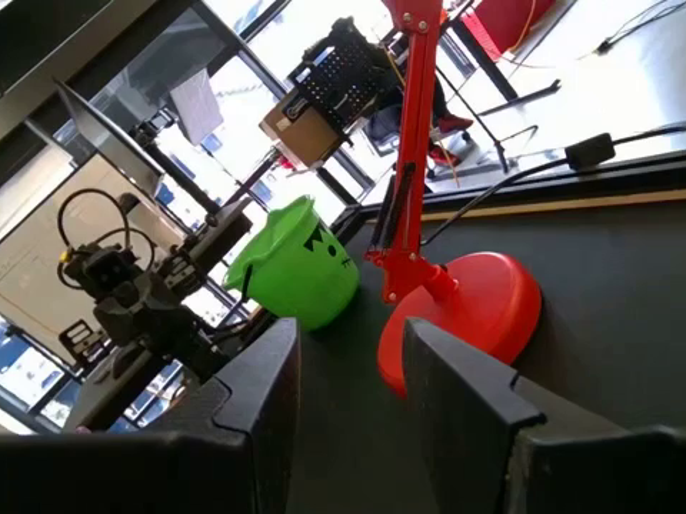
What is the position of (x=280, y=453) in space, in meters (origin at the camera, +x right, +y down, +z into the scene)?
(-0.011, 0.034, 0.079)

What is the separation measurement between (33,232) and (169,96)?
139.0 centimetres

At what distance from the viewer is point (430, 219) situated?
0.62 metres

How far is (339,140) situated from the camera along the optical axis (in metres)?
2.71

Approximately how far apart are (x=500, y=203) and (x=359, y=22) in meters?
2.41

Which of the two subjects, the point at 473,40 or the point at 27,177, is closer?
the point at 473,40

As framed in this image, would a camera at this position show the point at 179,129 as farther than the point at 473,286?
Yes

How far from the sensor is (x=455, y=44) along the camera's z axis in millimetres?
3660

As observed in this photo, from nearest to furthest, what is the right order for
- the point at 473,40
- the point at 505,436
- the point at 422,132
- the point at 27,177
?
the point at 505,436
the point at 422,132
the point at 473,40
the point at 27,177

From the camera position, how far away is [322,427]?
1.457 feet

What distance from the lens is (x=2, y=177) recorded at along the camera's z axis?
3.75 metres

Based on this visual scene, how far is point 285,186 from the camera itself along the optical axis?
146.23 inches

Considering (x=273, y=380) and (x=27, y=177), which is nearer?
(x=273, y=380)

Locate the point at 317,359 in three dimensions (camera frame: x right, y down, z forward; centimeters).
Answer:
(-3.1, 12.3, 55.8)

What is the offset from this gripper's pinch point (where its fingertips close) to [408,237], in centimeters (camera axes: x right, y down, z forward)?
(5.0, -3.5, 28.1)

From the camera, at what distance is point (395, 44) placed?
2.59 metres

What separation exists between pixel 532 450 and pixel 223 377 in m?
0.04

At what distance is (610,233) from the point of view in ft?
1.20

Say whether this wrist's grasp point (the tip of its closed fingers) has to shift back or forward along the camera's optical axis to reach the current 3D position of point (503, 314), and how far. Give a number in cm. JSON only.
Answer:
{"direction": "forward", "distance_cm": 23.2}

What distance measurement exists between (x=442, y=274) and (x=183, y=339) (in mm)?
478

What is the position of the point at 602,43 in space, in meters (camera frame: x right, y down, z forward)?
(1.605, -1.328, 2.960)

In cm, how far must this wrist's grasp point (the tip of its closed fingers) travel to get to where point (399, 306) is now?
35.2

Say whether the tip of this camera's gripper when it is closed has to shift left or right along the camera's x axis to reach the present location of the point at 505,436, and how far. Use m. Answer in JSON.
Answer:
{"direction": "right", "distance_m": 0.018}

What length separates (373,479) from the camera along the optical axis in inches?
13.71

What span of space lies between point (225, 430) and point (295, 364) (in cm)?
3.2

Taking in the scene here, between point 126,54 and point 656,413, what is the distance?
177.38 inches

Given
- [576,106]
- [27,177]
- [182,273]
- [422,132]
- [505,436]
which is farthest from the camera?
[27,177]
